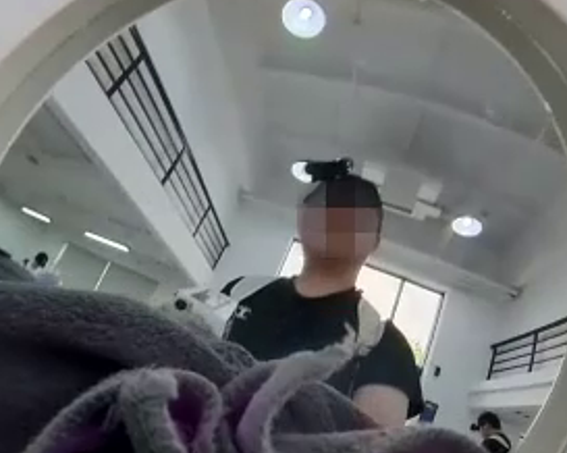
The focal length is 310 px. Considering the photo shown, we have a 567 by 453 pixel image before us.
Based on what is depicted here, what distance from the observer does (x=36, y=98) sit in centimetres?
25.5

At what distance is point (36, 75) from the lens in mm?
248

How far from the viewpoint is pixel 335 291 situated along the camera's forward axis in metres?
0.692

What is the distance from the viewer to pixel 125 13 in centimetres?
30.5
